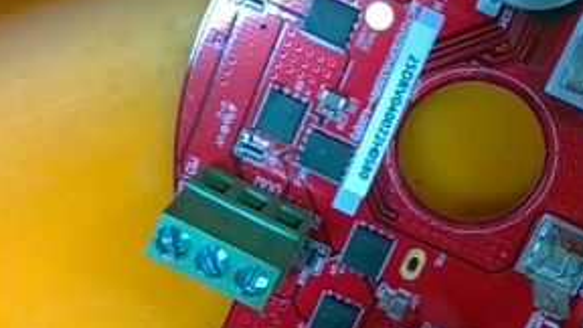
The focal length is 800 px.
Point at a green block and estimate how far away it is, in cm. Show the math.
Pixel: (223, 231)
Edge pixels: (170, 205), (289, 264)
Apparent span = sqrt((289 - 170)^2 + (264 - 205)^2) = 133 px
Physical span ≈ 1.5 cm
Depth = focal length * physical span / apparent span = 800 * 1.5 / 133 = 9.0 cm
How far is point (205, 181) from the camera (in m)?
0.097
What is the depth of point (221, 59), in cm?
9.7
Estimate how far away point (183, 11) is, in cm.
10.0
